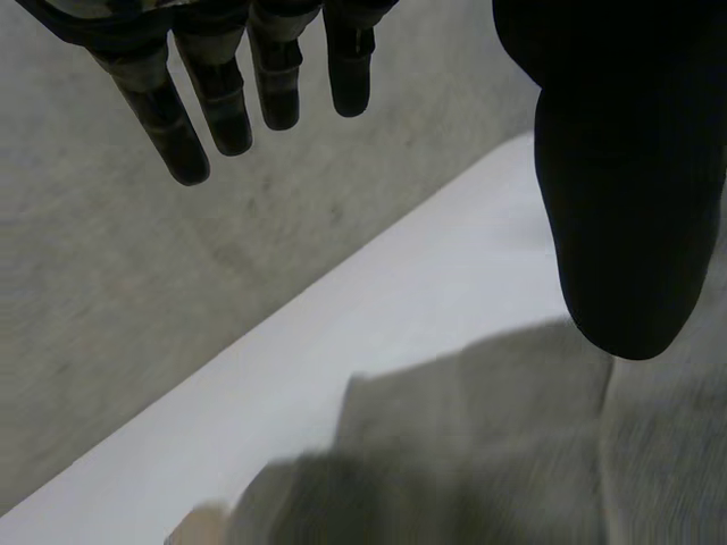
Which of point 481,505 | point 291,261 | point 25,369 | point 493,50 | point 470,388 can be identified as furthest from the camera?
point 493,50

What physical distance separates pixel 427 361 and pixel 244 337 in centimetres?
34.5

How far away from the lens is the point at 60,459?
519 mm

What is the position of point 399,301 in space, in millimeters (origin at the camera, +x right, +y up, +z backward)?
(37, -27, -480)

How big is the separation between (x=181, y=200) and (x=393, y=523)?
19.17 inches

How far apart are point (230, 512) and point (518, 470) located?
0.210 meters

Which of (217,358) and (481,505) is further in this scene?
(217,358)

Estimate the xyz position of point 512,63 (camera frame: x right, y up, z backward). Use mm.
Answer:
(312, 449, -931)

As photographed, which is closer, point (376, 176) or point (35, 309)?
point (35, 309)

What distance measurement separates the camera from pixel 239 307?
63.1cm

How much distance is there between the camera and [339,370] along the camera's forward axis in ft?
1.370

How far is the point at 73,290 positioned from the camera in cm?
52.0

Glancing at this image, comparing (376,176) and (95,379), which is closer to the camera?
(95,379)

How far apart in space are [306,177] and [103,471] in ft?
1.501

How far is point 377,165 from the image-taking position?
0.754 metres

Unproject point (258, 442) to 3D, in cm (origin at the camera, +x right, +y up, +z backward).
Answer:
(-9.1, -14.2, -38.0)

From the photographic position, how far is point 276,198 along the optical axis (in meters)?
0.657

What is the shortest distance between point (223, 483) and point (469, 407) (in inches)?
8.24

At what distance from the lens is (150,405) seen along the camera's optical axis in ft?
1.866

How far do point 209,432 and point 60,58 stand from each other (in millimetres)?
453

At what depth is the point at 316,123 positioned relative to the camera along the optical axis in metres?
0.688

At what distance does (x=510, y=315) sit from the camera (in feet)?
1.166

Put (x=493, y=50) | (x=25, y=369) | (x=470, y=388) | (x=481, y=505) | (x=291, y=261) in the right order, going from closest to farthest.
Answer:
(x=481, y=505) < (x=470, y=388) < (x=25, y=369) < (x=291, y=261) < (x=493, y=50)
